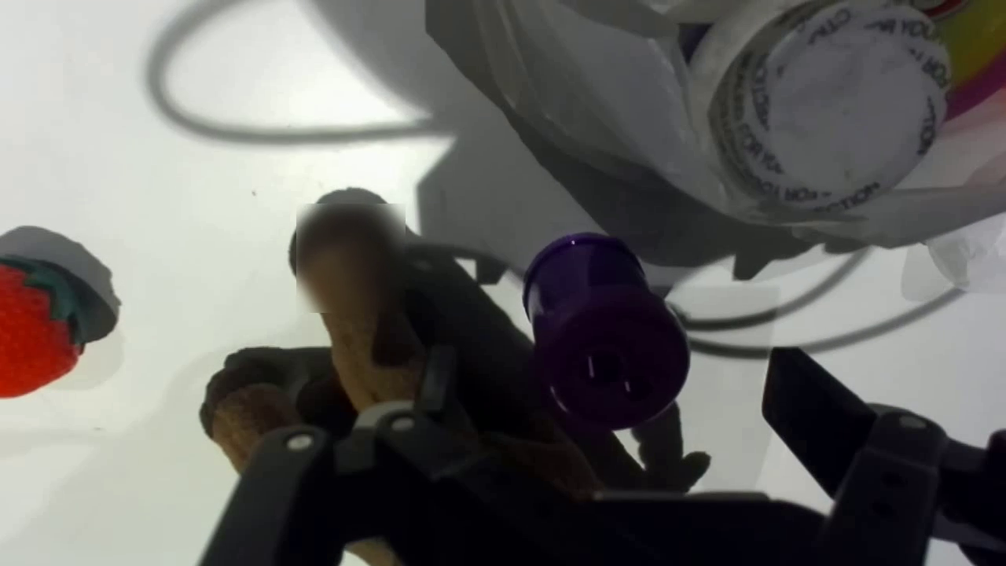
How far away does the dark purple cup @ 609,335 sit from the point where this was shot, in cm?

15.6 centimeters.

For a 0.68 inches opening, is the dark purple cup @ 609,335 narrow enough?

Nope.

